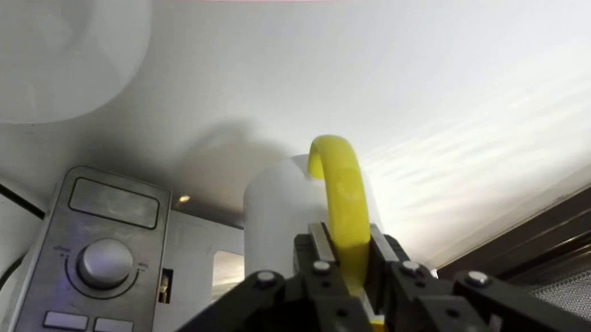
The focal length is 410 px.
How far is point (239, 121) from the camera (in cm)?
28.4
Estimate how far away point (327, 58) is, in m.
0.242
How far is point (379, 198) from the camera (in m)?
0.374
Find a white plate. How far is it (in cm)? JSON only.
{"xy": [23, 61], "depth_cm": 22.9}
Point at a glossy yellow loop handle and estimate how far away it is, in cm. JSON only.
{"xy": [334, 167], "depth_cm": 16.9}
